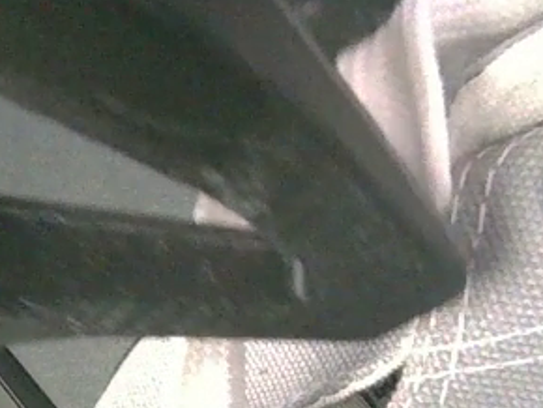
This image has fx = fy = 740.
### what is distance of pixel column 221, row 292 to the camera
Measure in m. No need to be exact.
0.07

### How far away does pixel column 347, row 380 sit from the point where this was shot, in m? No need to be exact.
0.10

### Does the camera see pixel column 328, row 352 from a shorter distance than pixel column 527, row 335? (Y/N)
N

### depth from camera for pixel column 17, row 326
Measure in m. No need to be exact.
0.06

